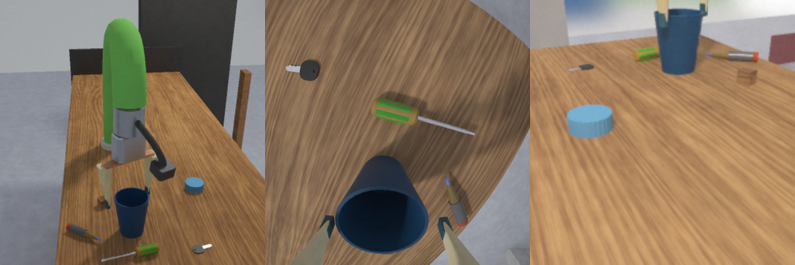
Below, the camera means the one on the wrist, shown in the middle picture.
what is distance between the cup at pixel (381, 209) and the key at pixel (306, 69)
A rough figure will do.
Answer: The 3D distance between the cup at pixel (381, 209) and the key at pixel (306, 69) comes to 8 inches.
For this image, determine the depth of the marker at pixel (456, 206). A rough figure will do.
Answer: The range from the camera to the marker at pixel (456, 206) is 9 inches.
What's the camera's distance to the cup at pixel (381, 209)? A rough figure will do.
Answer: Along the camera's viewing axis, the cup at pixel (381, 209) is 8 inches out.
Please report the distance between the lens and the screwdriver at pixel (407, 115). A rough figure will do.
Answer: Measured from the camera, the screwdriver at pixel (407, 115) is 8 inches away.
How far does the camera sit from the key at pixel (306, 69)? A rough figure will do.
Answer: Relative to the camera, the key at pixel (306, 69) sits at a depth of 7 inches.
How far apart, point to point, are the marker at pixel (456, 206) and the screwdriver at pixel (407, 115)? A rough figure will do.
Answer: Going straight from the marker at pixel (456, 206) to the screwdriver at pixel (407, 115) covers 6 inches.
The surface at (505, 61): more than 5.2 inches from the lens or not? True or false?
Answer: True
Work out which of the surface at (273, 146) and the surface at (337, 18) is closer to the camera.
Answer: Weighing the surface at (273, 146) against the surface at (337, 18) for camera distance, the nearer is the surface at (337, 18).
